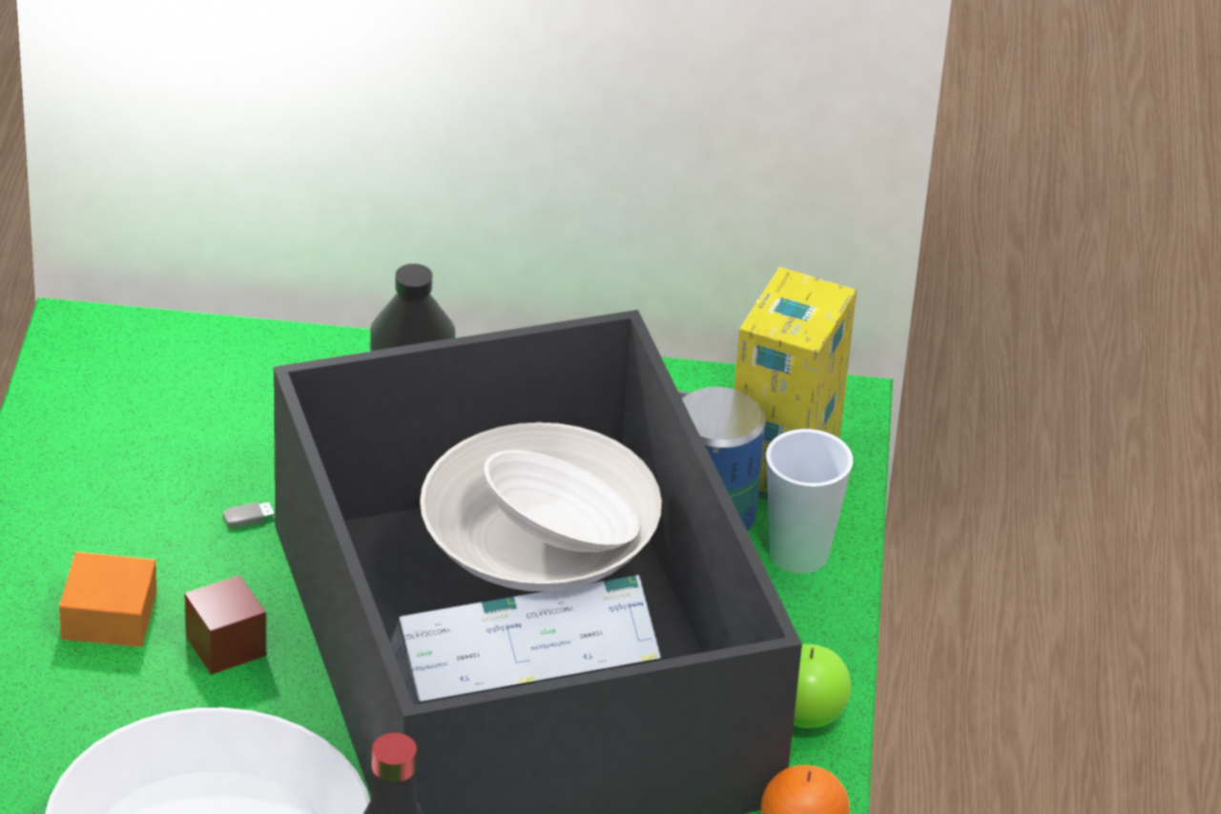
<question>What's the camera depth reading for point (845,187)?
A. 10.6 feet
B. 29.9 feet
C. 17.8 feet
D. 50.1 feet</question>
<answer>A.</answer>
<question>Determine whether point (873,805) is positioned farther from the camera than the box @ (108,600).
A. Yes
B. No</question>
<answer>A.</answer>
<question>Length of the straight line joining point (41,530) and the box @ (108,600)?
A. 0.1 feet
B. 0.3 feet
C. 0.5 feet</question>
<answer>C.</answer>
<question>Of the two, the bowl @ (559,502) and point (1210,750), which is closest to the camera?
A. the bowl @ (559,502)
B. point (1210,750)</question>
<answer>A.</answer>
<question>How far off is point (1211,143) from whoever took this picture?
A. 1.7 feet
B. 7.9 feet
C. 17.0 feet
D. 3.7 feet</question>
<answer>C.</answer>
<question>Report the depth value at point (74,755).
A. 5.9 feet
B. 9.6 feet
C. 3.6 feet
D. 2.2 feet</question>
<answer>B.</answer>
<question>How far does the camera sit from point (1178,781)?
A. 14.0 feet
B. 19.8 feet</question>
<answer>A.</answer>
